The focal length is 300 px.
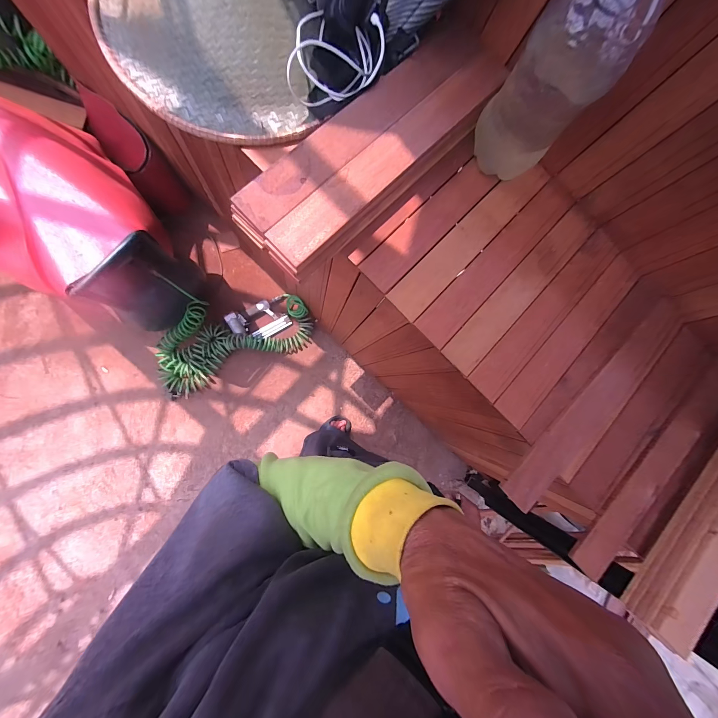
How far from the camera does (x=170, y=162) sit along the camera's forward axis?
104.4 centimetres

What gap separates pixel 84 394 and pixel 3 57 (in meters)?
1.17

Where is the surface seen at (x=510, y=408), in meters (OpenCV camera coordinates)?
(0.269, 0.087, 0.535)

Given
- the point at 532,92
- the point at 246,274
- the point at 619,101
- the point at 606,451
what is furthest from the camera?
the point at 246,274

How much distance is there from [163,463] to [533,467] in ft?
4.24

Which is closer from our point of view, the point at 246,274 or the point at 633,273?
the point at 633,273

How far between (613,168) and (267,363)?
117.1cm

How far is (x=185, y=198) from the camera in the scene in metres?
1.16

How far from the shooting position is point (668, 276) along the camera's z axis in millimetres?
570

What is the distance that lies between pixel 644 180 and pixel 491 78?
1.014ft

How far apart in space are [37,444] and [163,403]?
46.5cm

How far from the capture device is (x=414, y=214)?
21.04 inches

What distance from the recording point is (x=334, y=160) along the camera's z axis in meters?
0.46

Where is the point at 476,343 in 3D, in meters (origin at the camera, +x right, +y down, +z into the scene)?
(0.207, -0.027, 0.530)

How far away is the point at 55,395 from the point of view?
116.0 centimetres

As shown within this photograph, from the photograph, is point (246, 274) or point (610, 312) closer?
point (610, 312)

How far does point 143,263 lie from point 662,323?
128.7 cm

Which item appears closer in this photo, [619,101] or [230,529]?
[230,529]

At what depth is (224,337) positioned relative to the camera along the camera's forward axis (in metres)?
1.21

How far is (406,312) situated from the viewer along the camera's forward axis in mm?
519

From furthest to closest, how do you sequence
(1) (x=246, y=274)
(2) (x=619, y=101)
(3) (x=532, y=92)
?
(1) (x=246, y=274), (2) (x=619, y=101), (3) (x=532, y=92)

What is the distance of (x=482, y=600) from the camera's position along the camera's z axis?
10.2cm

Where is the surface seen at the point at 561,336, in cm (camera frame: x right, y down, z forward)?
(37.3, -4.1, 55.6)
